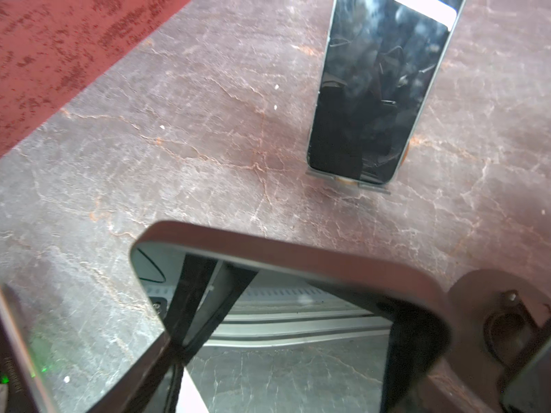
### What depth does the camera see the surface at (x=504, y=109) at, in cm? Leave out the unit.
22.3

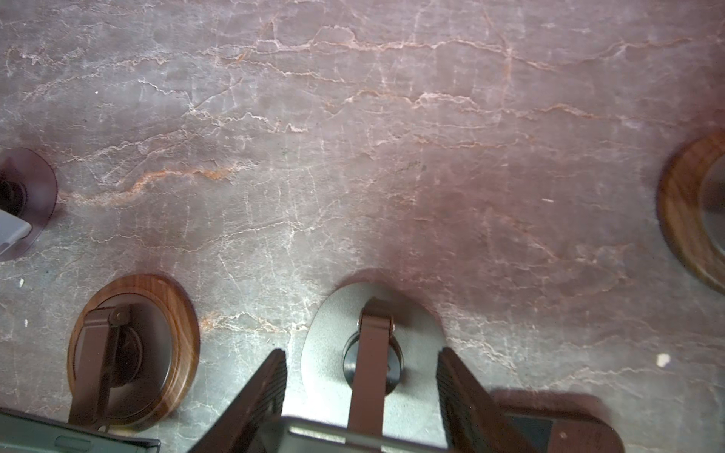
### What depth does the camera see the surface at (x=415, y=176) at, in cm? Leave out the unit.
17.0

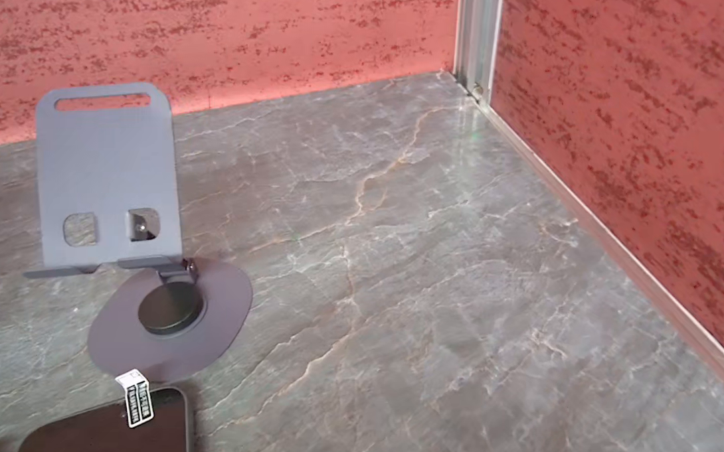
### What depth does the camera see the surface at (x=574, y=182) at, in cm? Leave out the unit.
39.9

